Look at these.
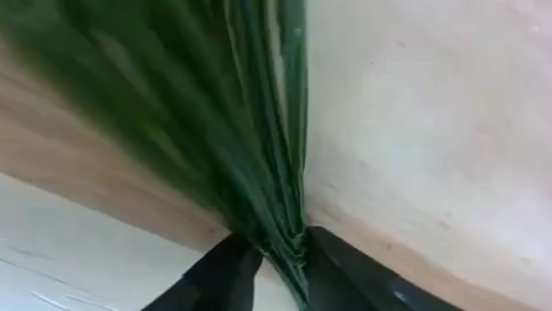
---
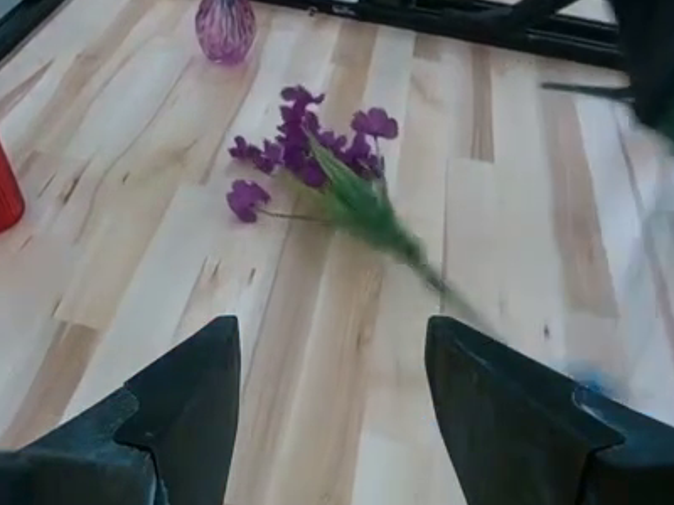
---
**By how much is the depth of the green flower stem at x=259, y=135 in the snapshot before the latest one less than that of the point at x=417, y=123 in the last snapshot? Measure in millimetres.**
453 mm

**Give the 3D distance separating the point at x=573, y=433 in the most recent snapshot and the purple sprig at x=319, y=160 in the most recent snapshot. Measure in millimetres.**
375 mm

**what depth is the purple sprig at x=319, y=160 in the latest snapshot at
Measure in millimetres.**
427 mm

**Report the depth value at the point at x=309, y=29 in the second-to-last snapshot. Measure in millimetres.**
85 mm

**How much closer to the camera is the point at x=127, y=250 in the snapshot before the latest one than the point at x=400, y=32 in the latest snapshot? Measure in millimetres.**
555 mm

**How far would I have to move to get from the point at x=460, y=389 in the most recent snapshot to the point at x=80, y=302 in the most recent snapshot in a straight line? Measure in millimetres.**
327 mm

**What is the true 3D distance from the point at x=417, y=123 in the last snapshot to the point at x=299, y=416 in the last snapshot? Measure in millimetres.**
323 mm

